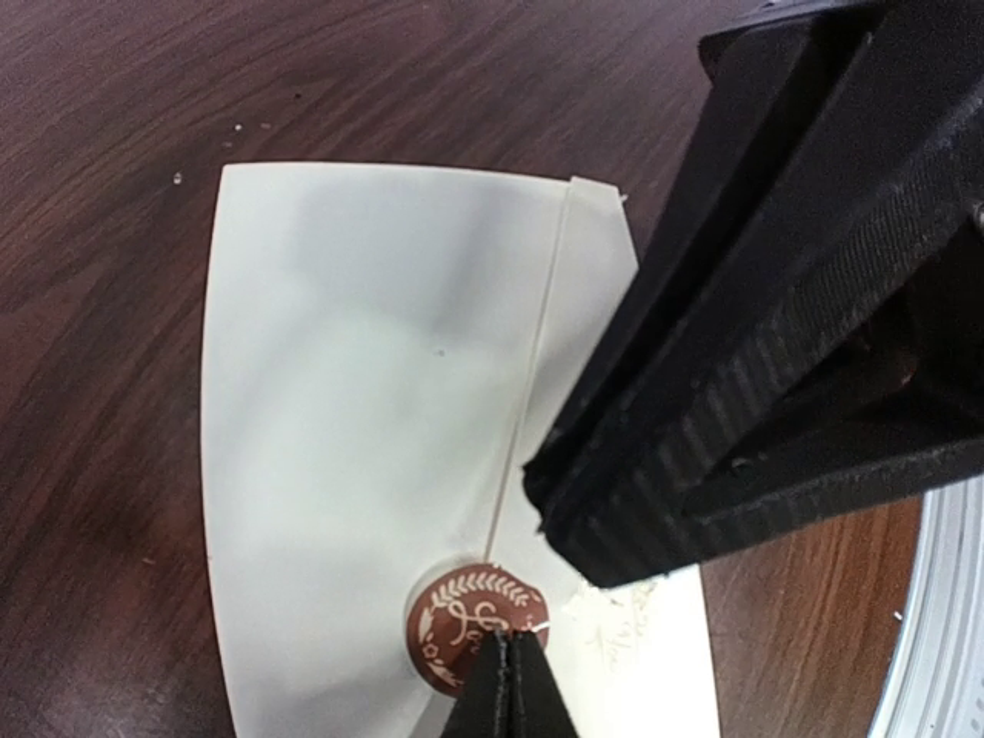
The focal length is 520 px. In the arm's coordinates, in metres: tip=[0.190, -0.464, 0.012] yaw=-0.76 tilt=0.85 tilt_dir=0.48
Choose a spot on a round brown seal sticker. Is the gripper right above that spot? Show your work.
Round brown seal sticker: at (480, 598)
Spot straight below the gripper: (501, 649)
Offset right in the image ≈ -0.005 m
Offset up in the image ≈ 0.011 m
Image right, in the arm's axes = (cos(yaw), sin(yaw)) = (cos(-0.76), sin(-0.76)) = (0.725, -0.689)
Image up, in the arm's axes = (-sin(yaw), cos(yaw)) = (0.689, 0.725)
Move = offset right × image right + offset up × image up = -0.005 × (0.725, -0.689) + 0.011 × (0.689, 0.725) = (0.004, 0.011) m
Target = tip + move = (0.190, -0.464) + (0.004, 0.011) = (0.194, -0.453) m
Length of the move = √(0.004² + 0.011²) = 0.012 m
Lined up (within 0.02 m)? 0.012 < 0.02, so yes
